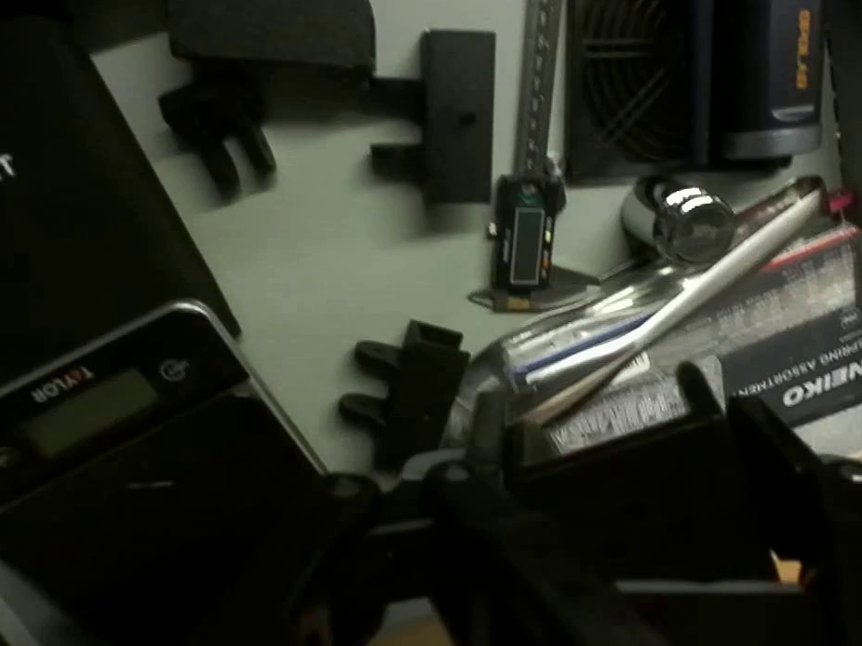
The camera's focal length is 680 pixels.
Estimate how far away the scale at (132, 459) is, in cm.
35.4
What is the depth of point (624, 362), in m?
0.36
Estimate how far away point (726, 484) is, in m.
0.15
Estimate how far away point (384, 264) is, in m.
0.37
